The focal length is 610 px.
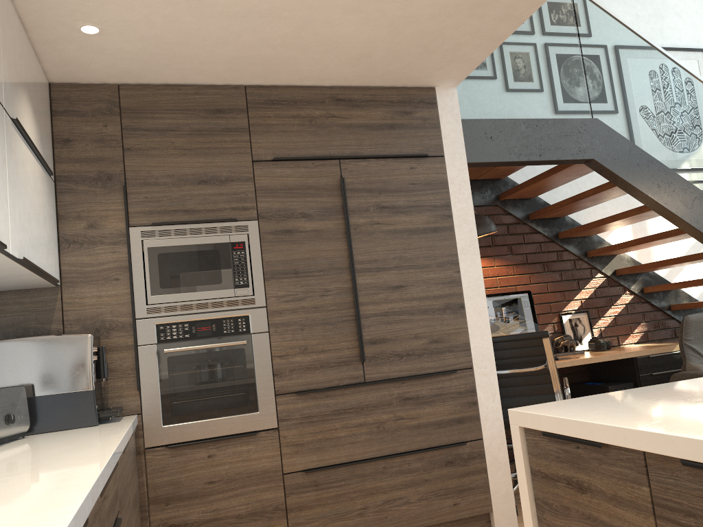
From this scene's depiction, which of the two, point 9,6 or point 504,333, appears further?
point 504,333

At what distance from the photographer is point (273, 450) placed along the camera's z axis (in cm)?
285

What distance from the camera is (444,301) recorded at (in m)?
3.20

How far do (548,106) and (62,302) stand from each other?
2.98 m

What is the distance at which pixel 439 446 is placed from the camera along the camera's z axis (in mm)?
3093

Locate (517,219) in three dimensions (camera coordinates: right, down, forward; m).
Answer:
(1.36, -0.36, 4.98)

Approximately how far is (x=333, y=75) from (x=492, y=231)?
1867 mm

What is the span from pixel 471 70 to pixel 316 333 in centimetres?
160

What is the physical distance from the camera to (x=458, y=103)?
134 inches

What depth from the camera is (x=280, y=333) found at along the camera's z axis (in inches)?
116

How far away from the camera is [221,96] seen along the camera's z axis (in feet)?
9.93

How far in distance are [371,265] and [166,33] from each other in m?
1.42

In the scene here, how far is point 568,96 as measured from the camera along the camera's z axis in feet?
12.7

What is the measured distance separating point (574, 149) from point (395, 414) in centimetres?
200

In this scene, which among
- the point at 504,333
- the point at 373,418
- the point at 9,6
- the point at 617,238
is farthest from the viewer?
the point at 617,238

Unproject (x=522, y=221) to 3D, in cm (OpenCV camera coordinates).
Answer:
(140, -35, 498)

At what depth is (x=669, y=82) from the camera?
4.12 meters

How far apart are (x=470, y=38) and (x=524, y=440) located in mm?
1993

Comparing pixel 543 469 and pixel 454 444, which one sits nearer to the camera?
pixel 543 469

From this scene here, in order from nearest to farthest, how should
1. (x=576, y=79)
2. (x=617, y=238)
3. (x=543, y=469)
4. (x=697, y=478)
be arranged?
(x=697, y=478)
(x=543, y=469)
(x=576, y=79)
(x=617, y=238)

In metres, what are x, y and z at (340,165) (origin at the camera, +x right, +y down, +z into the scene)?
(-0.06, -0.51, 3.15)

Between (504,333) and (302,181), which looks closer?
(302,181)

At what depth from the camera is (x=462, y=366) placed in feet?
10.4
